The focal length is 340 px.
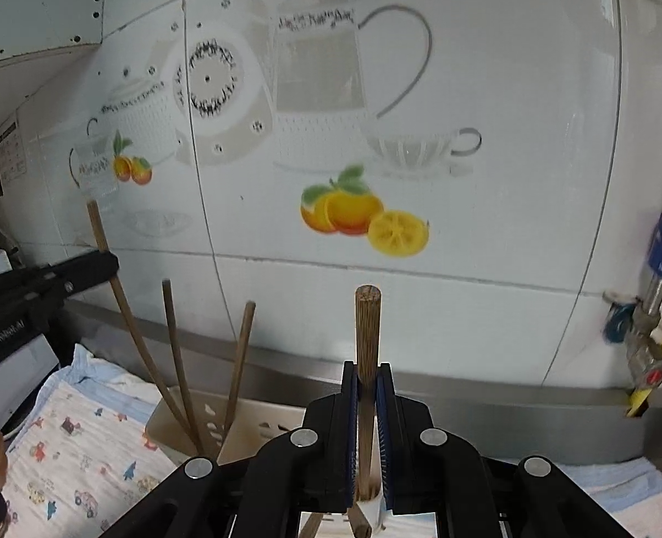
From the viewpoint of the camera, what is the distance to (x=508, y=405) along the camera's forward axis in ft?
0.872

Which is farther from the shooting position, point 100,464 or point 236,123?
point 100,464

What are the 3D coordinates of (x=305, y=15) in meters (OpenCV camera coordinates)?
(-0.022, -0.180, 0.190)

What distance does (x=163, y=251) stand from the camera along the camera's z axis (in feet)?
1.118

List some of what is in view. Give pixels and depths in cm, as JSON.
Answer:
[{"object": "holder", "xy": [236, 431], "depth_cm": 26.3}]

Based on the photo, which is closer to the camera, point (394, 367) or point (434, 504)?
point (434, 504)

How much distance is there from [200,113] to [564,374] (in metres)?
0.411

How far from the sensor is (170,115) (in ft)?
0.848

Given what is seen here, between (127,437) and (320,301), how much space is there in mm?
348

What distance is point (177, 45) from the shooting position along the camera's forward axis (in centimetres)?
22.4

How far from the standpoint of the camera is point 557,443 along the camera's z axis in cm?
27.1

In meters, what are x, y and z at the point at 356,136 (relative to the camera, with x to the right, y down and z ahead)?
(0.017, -0.093, 0.225)

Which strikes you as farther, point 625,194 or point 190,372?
point 190,372

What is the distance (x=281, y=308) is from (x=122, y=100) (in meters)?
0.274

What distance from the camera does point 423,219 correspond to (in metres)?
0.240

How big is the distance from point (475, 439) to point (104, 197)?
0.503m

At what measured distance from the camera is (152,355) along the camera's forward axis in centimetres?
40.4

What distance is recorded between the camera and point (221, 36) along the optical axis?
0.212 metres
